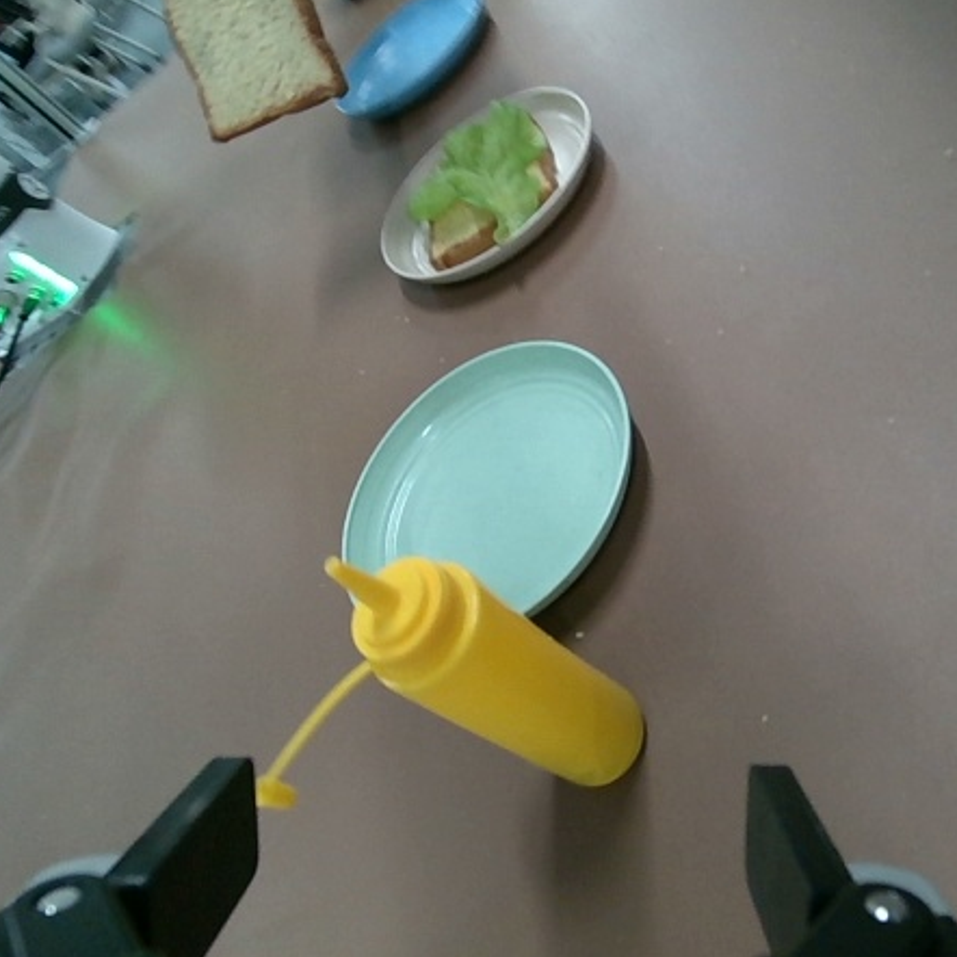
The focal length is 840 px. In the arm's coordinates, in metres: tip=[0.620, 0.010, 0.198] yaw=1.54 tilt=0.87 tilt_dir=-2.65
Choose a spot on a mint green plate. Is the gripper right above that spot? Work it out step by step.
Mint green plate: pixel (499, 477)
Spot straight below the gripper: (813, 901)
Gap right in the picture: about -0.144 m
Gap up in the picture: about 0.241 m
Picture right, in the arm's axes = (cos(yaw), sin(yaw)) = (cos(1.54), sin(1.54)) = (0.031, 1.000)
Picture up, in the arm's axes = (-sin(yaw), cos(yaw)) = (-1.000, 0.031)
Move = gap right * picture right + gap up * picture up = -0.144 * (0.031, 1.000) + 0.241 * (-1.000, 0.031) = (-0.245, -0.137) m
Goal = tip + move = (0.620, 0.010) + (-0.245, -0.137) = (0.375, -0.127) m
Length of the move = sqrt((-0.245)^2 + (-0.137)^2) = 0.281 m
Lined up (within 0.02 m)? 0.281 >= 0.02, so no
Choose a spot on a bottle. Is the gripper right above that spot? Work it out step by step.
Bottle: pixel (436, 635)
Spot straight below the gripper: (813, 901)
Gap right in the picture: about -0.063 m
Gap up in the picture: about 0.065 m
Picture right, in the arm's axes = (cos(yaw), sin(yaw)) = (cos(1.54), sin(1.54)) = (0.031, 1.000)
Picture up, in the arm's axes = (-sin(yaw), cos(yaw)) = (-1.000, 0.031)
Move = gap right * picture right + gap up * picture up = -0.063 * (0.031, 1.000) + 0.065 * (-1.000, 0.031) = (-0.067, -0.061) m
Goal = tip + move = (0.620, 0.010) + (-0.067, -0.061) = (0.553, -0.051) m
Length of the move = sqrt((-0.067)^2 + (-0.061)^2) = 0.091 m
Lined up (within 0.02 m)? 0.091 >= 0.02, so no
